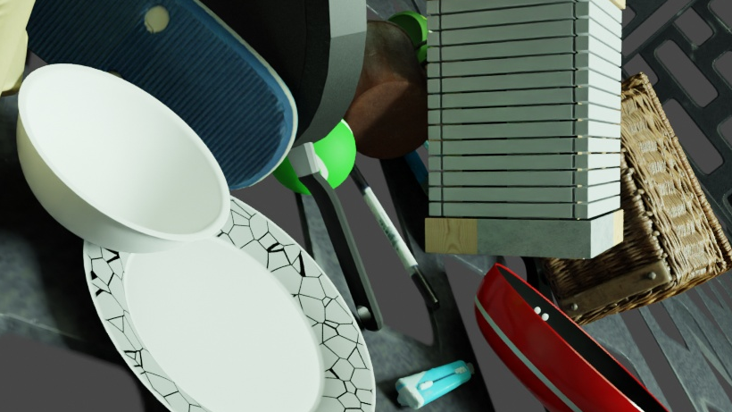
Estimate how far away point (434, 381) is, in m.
0.560
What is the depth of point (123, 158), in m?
0.374
